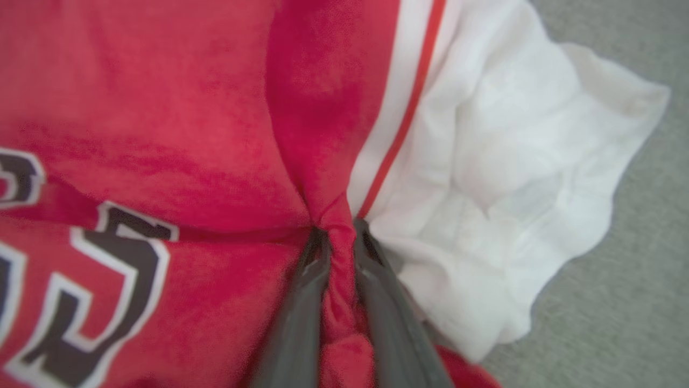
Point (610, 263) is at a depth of 8.0 cm.
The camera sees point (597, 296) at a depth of 7.9 cm.
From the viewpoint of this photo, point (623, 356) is 7.7 cm away.
